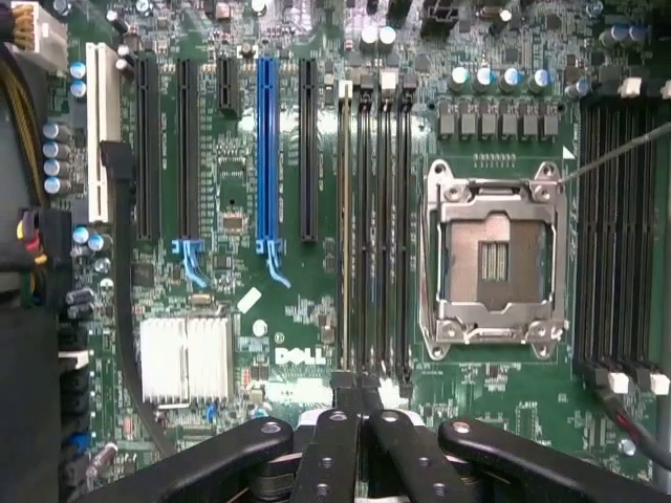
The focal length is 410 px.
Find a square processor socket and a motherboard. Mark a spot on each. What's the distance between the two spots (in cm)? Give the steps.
Square processor socket: at (494, 262), depth ≈ 21.3 cm
Motherboard: at (315, 313), depth ≈ 21.7 cm
Gap in the image plane ≈ 9.7 cm
Depth gap = 21.7 - 21.3 = 0.4 cm
Straight-line distance = sqrt(gap in the image plane^2 + depth gap^2) = sqrt(9.7^2 + 0.4^2) = 9.7 cm
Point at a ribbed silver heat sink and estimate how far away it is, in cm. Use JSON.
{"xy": [187, 355], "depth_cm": 20.9}
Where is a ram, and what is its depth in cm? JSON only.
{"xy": [344, 230], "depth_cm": 21.3}
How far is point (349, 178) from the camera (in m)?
0.21
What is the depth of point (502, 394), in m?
0.22
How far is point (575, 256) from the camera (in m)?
0.21
